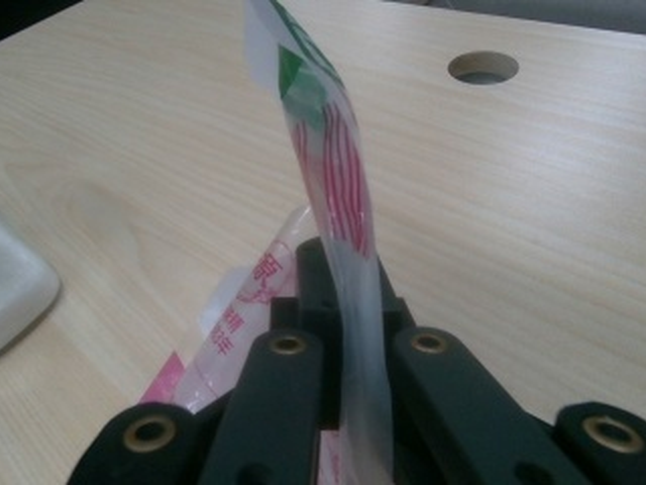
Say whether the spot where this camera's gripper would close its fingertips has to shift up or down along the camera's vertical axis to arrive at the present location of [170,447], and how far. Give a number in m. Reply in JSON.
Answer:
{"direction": "down", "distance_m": 0.019}

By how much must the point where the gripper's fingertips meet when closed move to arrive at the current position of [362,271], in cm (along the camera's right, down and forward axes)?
(0.7, -0.1, -2.7)

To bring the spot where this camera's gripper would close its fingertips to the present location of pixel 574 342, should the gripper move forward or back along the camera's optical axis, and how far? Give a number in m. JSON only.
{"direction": "forward", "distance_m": 0.085}

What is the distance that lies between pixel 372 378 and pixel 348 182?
40mm

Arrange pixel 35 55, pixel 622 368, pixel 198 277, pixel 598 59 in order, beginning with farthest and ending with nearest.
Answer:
pixel 35 55, pixel 598 59, pixel 198 277, pixel 622 368

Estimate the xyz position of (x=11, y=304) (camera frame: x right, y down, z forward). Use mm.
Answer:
(-159, 31, 210)

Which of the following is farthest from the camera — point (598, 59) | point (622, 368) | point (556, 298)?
point (598, 59)

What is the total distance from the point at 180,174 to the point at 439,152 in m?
0.17

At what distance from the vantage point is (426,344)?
75mm

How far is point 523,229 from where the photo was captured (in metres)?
0.24

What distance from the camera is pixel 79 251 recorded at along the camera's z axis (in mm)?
261

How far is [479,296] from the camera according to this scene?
0.22 metres

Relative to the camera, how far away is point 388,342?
0.08 metres

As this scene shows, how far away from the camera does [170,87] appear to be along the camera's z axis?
382 millimetres

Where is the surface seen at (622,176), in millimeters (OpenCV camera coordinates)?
(168, -37, 258)

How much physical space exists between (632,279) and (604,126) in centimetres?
12.0

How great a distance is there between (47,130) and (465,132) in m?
0.34

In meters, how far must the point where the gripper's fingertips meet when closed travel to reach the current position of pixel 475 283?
0.13

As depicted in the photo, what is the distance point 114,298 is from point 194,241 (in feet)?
0.18

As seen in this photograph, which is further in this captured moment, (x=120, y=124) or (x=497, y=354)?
(x=120, y=124)

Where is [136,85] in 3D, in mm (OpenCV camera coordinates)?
(-173, -145, 392)

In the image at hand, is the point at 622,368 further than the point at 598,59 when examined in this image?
No

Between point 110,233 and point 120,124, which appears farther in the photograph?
point 120,124

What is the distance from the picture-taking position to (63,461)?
18.0 cm

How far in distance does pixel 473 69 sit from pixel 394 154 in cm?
12.0

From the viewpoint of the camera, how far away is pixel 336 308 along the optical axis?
3.16 inches

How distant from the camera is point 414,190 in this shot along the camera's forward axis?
26.7 centimetres
